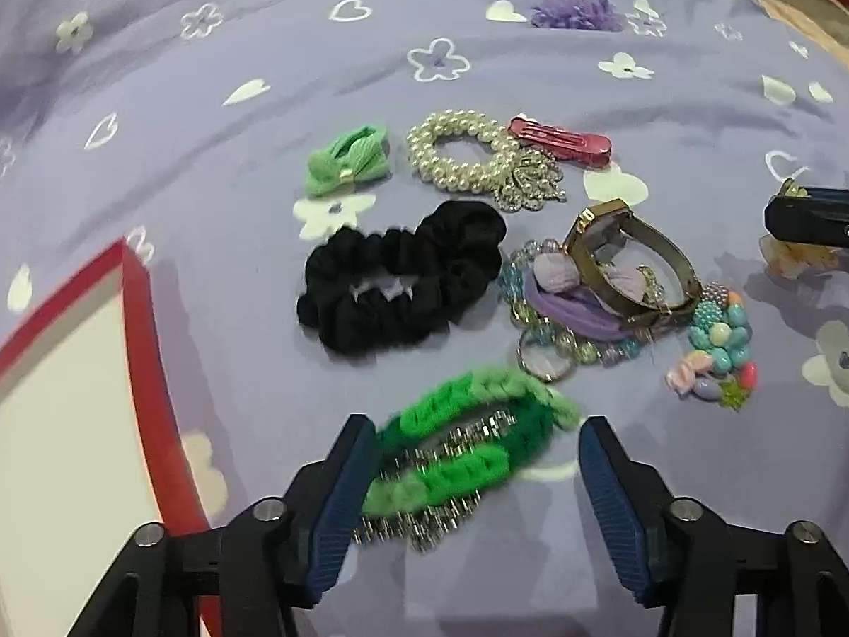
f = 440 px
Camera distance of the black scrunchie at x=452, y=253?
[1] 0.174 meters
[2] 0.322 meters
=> 1
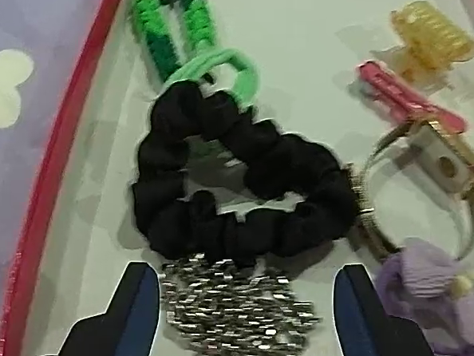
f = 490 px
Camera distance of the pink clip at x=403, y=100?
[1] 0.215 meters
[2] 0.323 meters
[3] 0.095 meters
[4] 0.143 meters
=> 1
